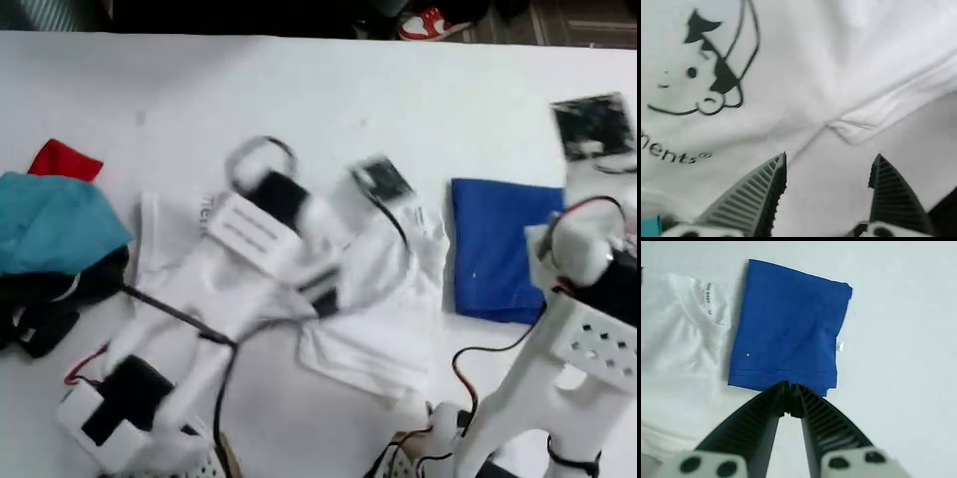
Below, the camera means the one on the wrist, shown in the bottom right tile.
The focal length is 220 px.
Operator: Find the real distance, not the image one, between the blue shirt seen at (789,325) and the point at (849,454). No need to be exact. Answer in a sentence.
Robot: Between the blue shirt seen at (789,325) and the point at (849,454), the distance is 230mm.
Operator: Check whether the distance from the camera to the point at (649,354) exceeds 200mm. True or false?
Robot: True
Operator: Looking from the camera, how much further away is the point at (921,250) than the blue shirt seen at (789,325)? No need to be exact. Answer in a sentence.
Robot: With the blue shirt seen at (789,325) set to zero depth, the point at (921,250) sits at 97mm.
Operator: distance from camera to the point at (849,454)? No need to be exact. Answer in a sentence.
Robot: In this image, the depth of the point at (849,454) is roughly 77mm.
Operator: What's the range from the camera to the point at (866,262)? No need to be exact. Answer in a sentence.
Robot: The range from the camera to the point at (866,262) is 354mm.
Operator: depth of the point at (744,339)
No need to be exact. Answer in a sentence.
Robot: Seen from the camera, the point at (744,339) lies at a depth of 273mm.
